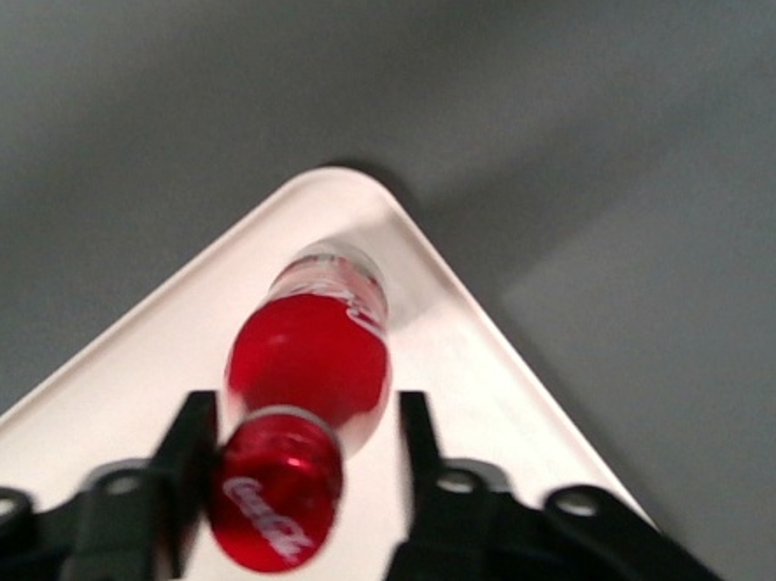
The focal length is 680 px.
**Please check if the fingers are aligned to the bottle at (307, 370) within 2cm. Answer yes or no. It may not be in the frame, in which case answer "N/A".**
yes

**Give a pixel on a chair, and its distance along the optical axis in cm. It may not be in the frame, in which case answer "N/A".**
N/A

**Along the line the hand is pointing, how far ahead of the fingertips does the tray at (88, 424) lie? Roughly is fine. Tell me briefly. It may not be in the frame, in which case answer "N/A".**
That'd be 16cm.

